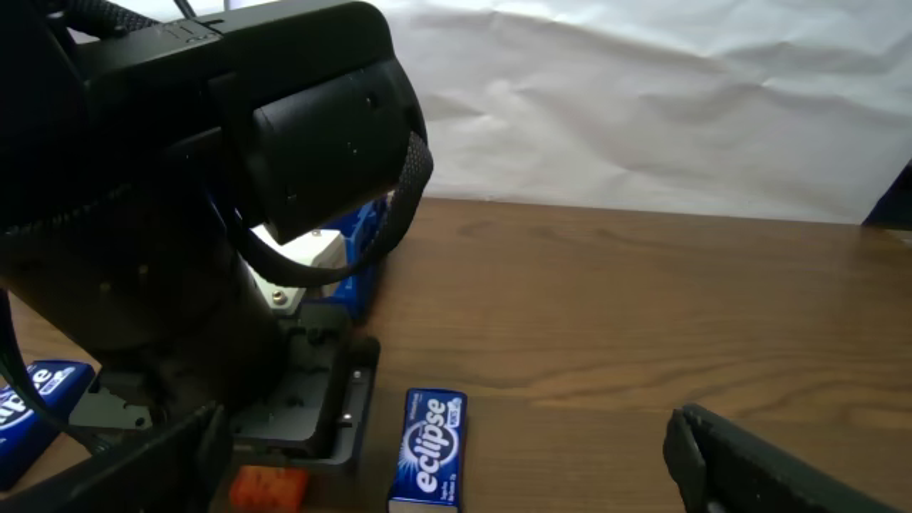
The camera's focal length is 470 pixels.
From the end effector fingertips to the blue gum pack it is one hundred seventy-seven millimetres.
